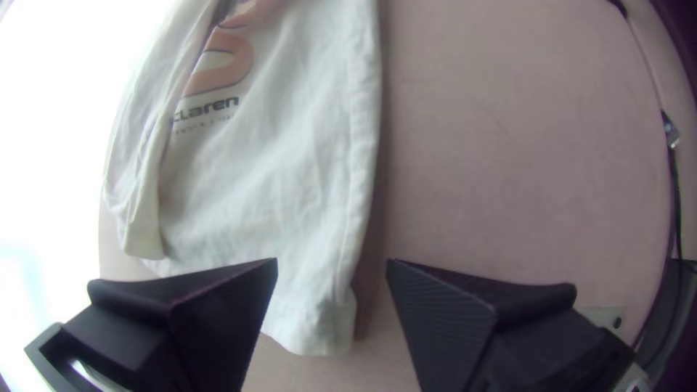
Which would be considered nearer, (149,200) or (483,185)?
(483,185)

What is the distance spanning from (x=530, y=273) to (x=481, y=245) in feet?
0.11

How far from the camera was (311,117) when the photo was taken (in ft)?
0.46

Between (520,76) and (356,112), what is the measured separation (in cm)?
10.2

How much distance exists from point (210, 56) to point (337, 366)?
231 mm

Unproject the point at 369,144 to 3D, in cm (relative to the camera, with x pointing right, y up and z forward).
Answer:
(2.0, 3.0, 12.8)

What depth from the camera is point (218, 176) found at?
0.17m

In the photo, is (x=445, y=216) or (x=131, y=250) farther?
(x=131, y=250)

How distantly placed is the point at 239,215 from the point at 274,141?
53 mm

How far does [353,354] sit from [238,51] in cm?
22.1

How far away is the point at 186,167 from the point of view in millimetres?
180

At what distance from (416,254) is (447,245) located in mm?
17

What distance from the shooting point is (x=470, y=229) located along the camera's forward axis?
11.0cm

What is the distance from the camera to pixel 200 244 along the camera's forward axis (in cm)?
17.4

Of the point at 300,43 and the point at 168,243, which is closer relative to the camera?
the point at 300,43

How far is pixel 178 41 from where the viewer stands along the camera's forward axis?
0.19 m

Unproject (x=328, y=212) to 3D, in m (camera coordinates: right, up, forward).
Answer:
(-0.001, -0.006, 0.135)

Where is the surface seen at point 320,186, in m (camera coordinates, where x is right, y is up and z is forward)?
(-0.006, 0.008, 0.137)

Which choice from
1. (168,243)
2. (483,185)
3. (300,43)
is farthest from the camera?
(168,243)

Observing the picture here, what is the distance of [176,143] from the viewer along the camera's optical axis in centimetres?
17.6

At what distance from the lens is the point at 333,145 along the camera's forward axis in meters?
0.14

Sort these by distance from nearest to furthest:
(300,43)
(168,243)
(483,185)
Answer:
(483,185) < (300,43) < (168,243)

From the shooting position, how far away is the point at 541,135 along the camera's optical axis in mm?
95
